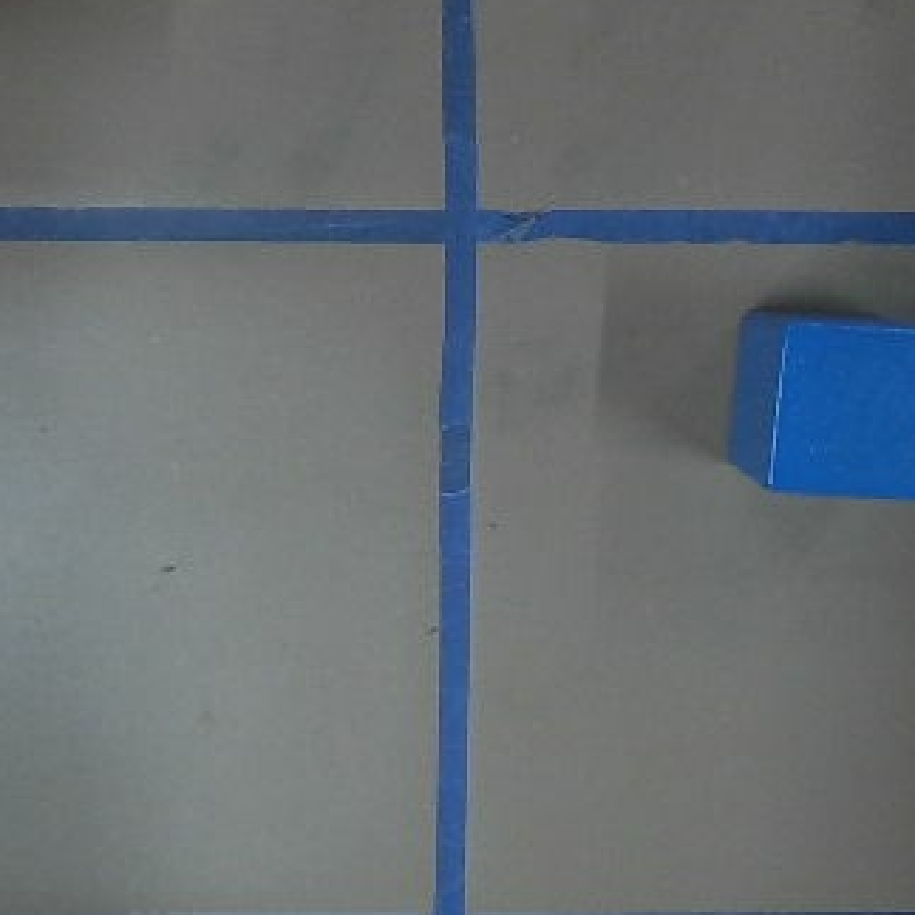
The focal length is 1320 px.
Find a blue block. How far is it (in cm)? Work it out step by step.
Position in the image: (842, 395)
Endpoints: (832, 493), (848, 318)
Size in pixels = √((848 - 832)² + (493 - 318)²) = 176 px
Physical size ≈ 5.0 cm
Depth = focal length × physical size / size in pixels = 1320 × 5.0 / 176 = 37.5 cm
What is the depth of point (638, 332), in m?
0.420
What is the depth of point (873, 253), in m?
0.416
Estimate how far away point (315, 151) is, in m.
0.405
